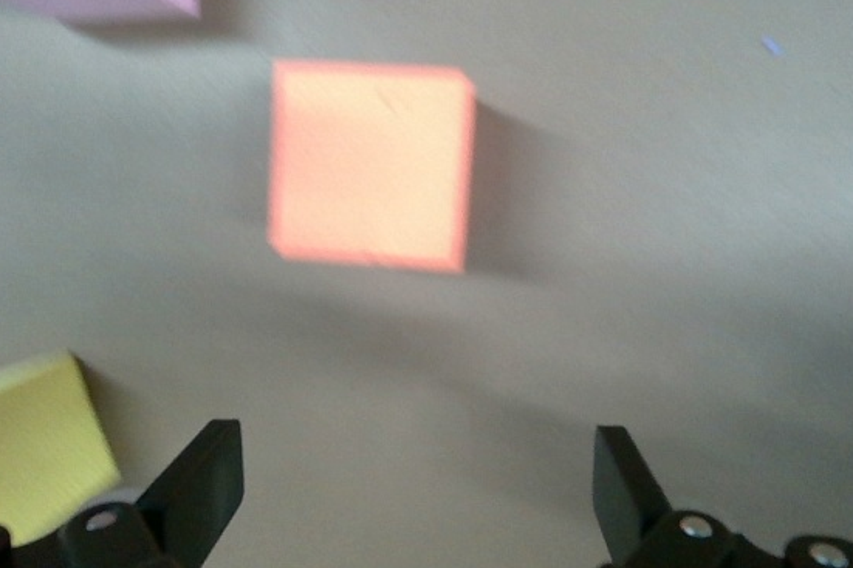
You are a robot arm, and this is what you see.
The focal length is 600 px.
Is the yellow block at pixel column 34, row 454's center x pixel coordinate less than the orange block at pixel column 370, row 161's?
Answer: yes
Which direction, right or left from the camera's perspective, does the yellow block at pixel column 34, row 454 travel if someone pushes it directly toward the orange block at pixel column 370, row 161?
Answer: right
